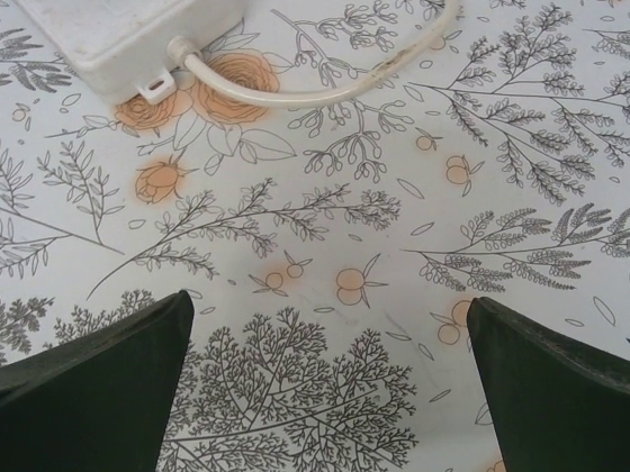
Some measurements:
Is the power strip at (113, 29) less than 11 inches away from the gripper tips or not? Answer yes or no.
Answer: yes
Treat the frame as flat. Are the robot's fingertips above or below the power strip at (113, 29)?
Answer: below
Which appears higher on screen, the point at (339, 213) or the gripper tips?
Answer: the point at (339, 213)
